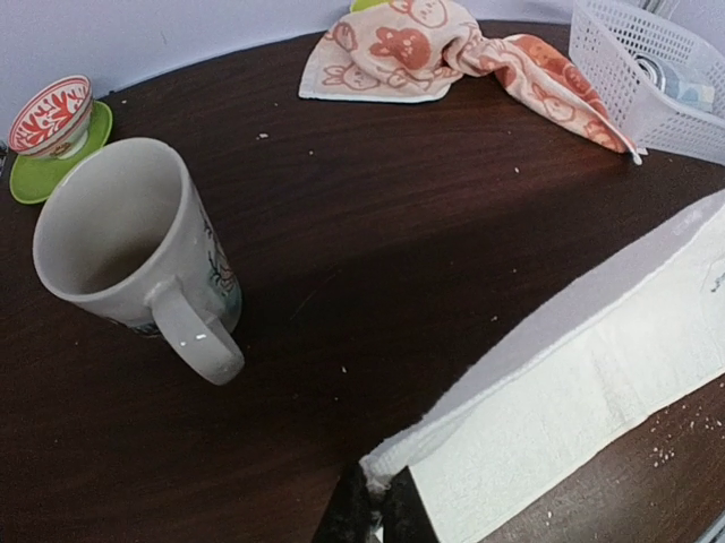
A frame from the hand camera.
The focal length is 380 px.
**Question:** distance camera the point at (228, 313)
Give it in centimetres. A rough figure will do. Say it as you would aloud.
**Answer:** Twenty-five centimetres.

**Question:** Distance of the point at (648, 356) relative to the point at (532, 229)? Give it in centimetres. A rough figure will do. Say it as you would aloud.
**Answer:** Fifteen centimetres.

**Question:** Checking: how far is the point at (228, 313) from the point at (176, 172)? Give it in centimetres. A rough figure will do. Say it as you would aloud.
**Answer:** Eleven centimetres.

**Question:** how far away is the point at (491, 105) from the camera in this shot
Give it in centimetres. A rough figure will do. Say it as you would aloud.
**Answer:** Thirty-eight centimetres.

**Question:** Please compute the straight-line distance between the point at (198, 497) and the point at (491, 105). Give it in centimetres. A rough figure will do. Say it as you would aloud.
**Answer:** Forty-six centimetres.

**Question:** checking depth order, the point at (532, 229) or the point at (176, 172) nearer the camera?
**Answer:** The point at (176, 172).

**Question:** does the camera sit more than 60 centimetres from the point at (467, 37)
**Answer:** No.

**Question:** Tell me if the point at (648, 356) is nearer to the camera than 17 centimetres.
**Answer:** No.

